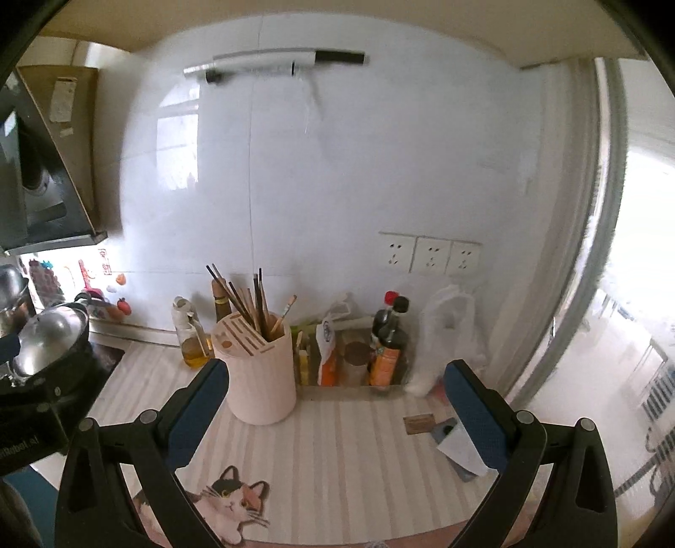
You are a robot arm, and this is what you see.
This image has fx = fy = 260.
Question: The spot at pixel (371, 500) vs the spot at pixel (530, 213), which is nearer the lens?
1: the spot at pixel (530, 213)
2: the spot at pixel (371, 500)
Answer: 2

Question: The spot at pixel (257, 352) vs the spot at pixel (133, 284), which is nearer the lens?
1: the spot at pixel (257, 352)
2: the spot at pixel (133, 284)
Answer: 1

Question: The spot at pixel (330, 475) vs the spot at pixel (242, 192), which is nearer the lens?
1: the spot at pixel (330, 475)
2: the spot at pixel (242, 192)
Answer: 1

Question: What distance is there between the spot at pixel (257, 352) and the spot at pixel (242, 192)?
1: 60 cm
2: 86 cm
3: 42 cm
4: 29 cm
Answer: 4

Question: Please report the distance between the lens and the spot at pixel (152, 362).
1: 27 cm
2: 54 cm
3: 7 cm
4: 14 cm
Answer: 2

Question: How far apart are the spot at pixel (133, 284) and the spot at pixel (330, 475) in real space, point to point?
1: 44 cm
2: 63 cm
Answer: 2

